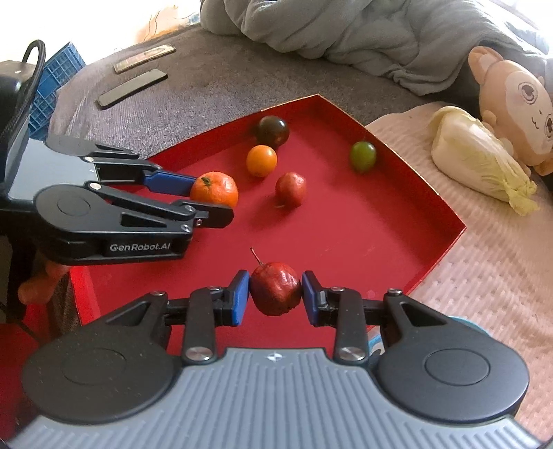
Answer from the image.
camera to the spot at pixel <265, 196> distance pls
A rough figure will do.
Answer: 0.25 m
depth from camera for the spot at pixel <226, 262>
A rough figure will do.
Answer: 0.22 m
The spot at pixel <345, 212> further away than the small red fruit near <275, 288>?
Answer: yes
